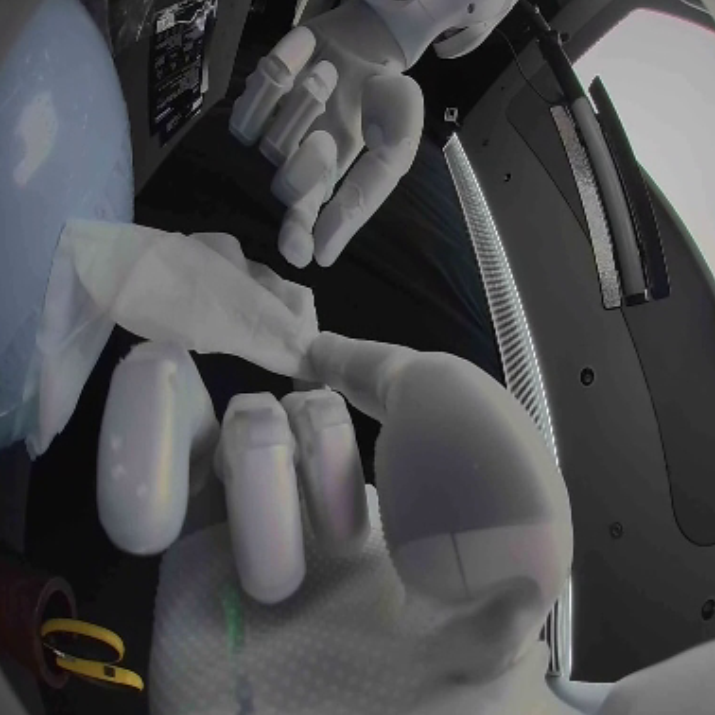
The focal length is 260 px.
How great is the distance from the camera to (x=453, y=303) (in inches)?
50.55

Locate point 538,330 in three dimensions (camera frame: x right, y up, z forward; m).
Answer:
(1.074, 0.141, 1.278)

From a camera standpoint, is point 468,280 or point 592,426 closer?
point 592,426

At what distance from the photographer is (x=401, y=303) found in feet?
3.436

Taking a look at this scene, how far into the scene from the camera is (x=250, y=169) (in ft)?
2.740

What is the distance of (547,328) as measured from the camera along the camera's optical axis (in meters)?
1.228

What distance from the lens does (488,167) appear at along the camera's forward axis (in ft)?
5.930

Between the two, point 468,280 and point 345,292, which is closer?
point 345,292

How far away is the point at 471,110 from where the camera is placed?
2.100 m

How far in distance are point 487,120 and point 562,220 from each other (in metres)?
1.363

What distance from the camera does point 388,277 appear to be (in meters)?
1.053

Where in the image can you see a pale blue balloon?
(8, 218)

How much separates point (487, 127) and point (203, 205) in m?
2.512

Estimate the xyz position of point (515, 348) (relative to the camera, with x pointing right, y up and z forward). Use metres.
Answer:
(0.956, 0.049, 1.357)

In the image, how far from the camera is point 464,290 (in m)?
1.414

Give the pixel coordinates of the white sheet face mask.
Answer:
(169, 294)

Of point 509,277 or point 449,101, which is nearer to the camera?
point 509,277

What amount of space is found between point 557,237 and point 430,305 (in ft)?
3.246

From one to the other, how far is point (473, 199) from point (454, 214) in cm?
30.8
